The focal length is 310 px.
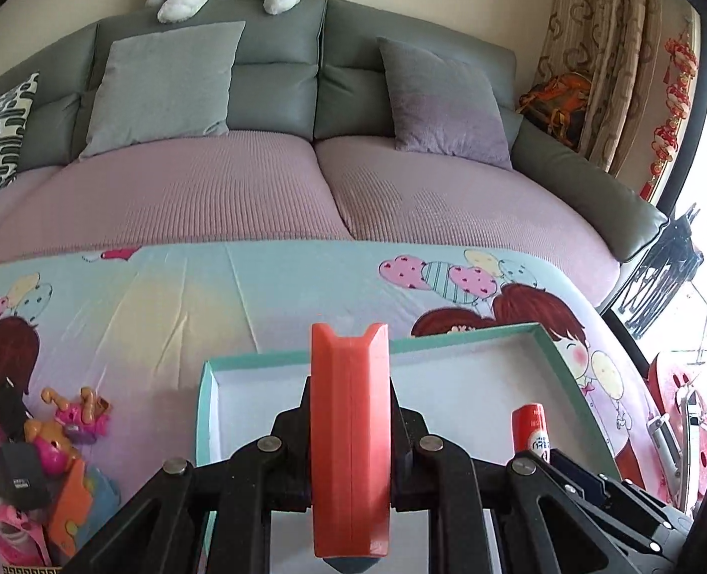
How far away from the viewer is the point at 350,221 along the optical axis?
47.5 cm

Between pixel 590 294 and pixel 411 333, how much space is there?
609 millimetres

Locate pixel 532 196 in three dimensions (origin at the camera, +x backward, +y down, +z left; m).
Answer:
(-0.675, -0.240, -0.462)

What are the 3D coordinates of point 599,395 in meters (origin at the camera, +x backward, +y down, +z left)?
(-0.232, 0.108, -0.261)

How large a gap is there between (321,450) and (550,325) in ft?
1.087

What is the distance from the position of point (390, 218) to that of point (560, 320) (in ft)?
0.938

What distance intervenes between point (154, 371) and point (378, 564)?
0.206 meters

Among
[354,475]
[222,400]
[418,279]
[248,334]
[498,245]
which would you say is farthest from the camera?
[498,245]

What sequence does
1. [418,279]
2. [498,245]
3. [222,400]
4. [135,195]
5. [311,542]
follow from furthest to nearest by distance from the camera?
[498,245] → [135,195] → [418,279] → [222,400] → [311,542]

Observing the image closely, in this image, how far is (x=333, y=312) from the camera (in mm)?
268

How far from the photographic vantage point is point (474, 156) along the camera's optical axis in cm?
77.4

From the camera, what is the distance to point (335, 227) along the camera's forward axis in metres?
0.442

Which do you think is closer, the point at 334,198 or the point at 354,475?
the point at 354,475

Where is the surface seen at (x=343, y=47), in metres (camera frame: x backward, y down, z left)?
(-0.744, -0.750, 0.023)

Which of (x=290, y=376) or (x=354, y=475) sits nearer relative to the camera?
(x=354, y=475)

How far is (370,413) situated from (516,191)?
0.762m

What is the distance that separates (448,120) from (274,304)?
725 mm

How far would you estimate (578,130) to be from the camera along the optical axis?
0.905 metres

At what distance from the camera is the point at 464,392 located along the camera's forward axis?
22.6cm

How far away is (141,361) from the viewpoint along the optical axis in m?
0.194

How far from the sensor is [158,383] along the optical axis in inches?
7.33

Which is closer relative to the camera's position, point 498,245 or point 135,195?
point 135,195

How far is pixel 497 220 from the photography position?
0.511 m
